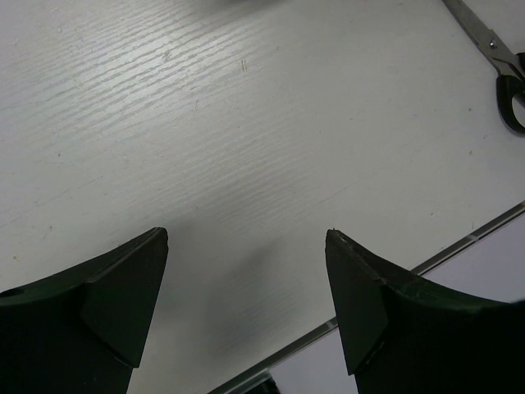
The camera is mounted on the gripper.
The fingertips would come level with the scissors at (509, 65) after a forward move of 7 in.
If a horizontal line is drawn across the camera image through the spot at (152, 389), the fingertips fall above it.
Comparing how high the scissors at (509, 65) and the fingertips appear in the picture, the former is higher.
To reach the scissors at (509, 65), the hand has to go right.
